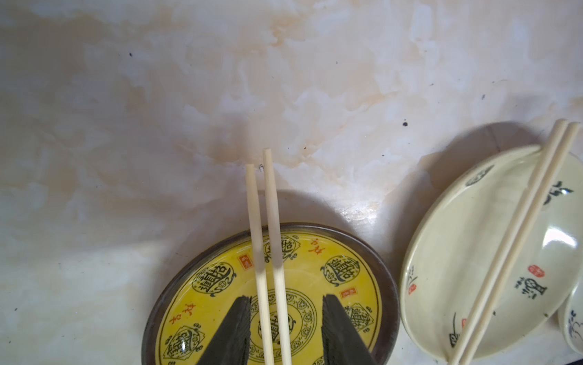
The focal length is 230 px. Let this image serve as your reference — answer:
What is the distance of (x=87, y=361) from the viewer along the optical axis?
132mm

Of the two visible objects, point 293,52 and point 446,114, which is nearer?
point 293,52

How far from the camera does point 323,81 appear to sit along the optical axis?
0.119 meters

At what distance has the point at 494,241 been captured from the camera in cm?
17.3

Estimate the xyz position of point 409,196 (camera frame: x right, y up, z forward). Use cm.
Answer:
(7.5, -0.8, 15.0)

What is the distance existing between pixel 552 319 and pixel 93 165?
0.372 metres

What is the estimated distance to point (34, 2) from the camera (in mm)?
86

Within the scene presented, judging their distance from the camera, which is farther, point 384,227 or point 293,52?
point 384,227

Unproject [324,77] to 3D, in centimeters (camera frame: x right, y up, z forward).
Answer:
(1.7, 5.0, 11.8)

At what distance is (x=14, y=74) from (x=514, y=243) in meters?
0.272

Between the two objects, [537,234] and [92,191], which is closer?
[92,191]

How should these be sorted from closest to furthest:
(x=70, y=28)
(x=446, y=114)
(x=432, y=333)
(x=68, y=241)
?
1. (x=70, y=28)
2. (x=68, y=241)
3. (x=446, y=114)
4. (x=432, y=333)

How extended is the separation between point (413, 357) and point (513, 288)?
9.3 centimetres

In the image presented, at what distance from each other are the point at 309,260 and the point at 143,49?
0.431ft

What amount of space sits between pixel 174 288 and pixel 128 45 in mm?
107

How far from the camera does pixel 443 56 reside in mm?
129

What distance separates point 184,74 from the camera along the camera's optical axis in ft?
0.341

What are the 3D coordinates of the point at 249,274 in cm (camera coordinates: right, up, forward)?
(-2.4, -5.0, 13.4)

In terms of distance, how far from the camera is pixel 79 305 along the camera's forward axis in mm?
122

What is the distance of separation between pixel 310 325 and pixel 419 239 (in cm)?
8.8

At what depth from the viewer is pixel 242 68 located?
0.109m

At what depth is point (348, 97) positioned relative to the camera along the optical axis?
124 millimetres

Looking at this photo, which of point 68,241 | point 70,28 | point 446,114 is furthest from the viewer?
point 446,114
